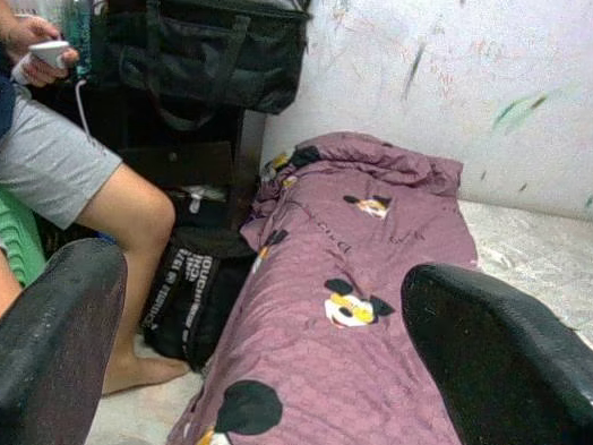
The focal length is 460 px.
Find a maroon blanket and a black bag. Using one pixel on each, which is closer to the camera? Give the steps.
Maroon blanket: pixel (318, 419), depth ≈ 58.2 cm
Black bag: pixel (174, 45), depth ≈ 100.9 cm
Comparison: 58.2 < 100.9
Closer to the camera: maroon blanket
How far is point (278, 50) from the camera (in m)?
1.000
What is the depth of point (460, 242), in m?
1.065
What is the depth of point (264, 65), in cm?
100.9
